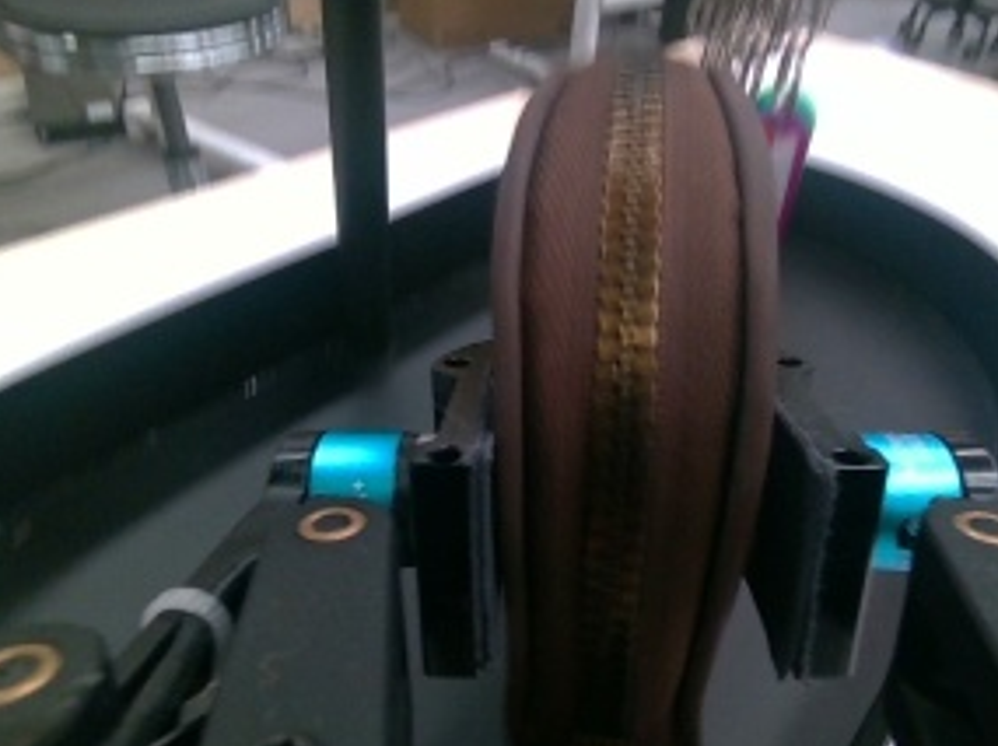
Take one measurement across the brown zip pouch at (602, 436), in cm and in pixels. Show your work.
True size ≈ 2.8 cm
Opposite edges: (499, 436), (768, 436)
Size in pixels = 768 − 499 = 269 px
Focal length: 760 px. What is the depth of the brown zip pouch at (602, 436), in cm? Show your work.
Depth = focal length × true size ÷ size in pixels = 760 × 2.8 ÷ 269 = 7.9 cm
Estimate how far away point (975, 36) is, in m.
2.797
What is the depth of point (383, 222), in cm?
17.9
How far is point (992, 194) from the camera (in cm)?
31.6
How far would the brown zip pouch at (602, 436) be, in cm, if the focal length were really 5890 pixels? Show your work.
Depth = focal length × true size ÷ size in pixels = 5890 × 2.8 ÷ 269 = 61.3 cm
